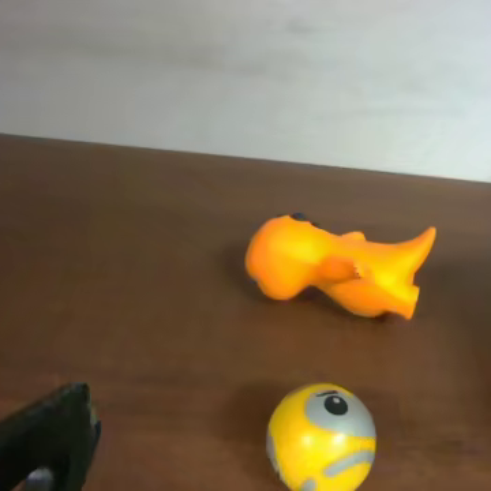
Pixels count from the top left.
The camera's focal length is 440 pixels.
The answer for where the small yellow ball toy located at (319, 428) is vertically in the image relative to the orange toy located at (359, 270) is down.
Sideways direction for the orange toy located at (359, 270) to reach alignment with the gripper, in image terms: left.
Pushing the small yellow ball toy located at (319, 428) to the orange toy located at (359, 270) moves it, in depth from the camera, farther
